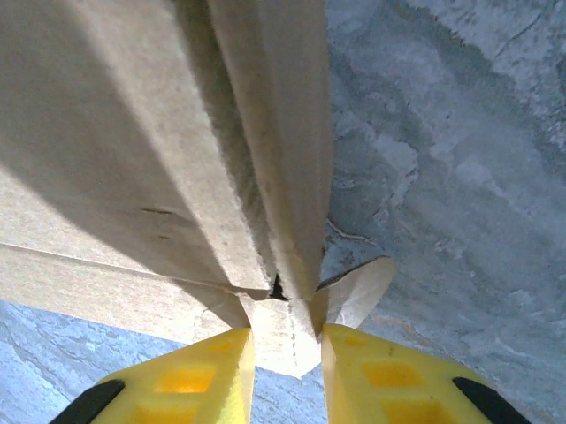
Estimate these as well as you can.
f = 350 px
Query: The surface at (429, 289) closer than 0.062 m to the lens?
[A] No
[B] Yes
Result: A
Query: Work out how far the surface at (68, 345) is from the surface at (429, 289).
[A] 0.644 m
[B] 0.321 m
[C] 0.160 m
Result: C
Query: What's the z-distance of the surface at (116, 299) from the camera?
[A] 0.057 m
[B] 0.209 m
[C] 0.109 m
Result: C
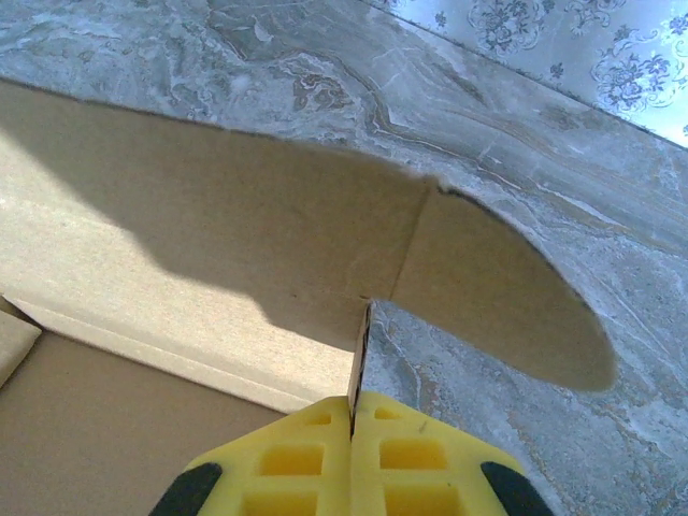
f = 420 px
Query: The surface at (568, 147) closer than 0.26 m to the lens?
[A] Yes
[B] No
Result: B
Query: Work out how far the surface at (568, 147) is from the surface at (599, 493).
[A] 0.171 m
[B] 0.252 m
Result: B
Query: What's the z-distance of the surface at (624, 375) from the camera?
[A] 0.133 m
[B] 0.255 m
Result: B
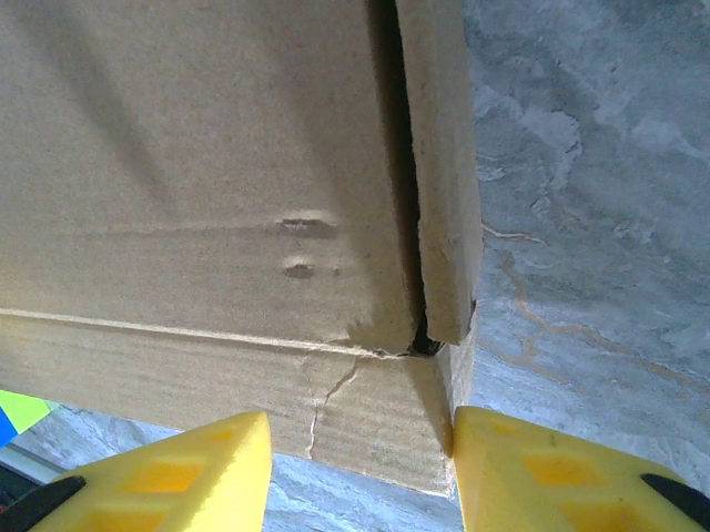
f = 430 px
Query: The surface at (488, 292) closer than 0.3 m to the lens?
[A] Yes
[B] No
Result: A
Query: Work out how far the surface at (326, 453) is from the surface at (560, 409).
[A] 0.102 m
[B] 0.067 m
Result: B
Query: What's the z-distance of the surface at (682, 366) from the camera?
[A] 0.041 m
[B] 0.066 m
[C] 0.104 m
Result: C
